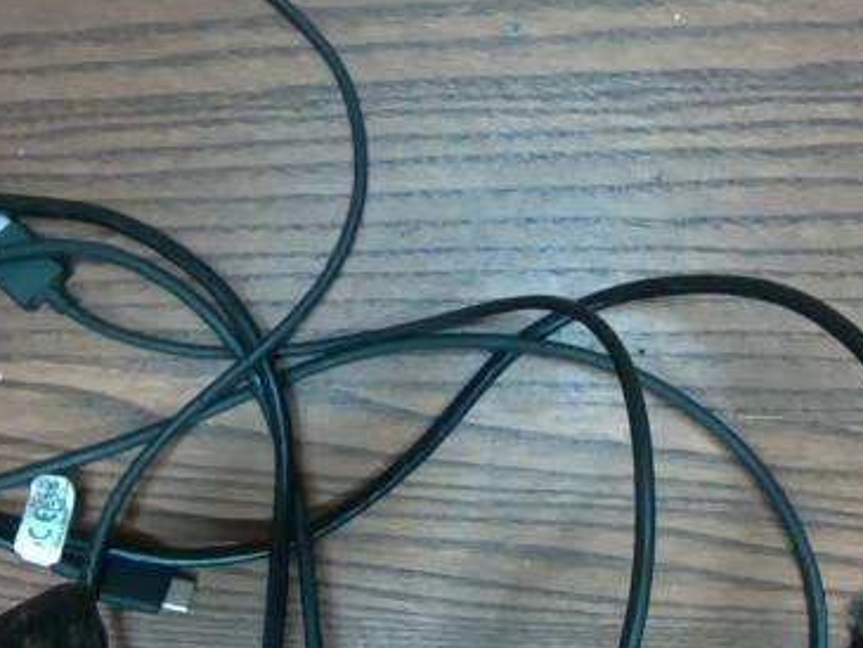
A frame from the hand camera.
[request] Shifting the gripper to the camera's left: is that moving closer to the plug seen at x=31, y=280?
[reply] yes
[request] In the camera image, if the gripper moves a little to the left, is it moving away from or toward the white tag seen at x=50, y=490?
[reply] toward
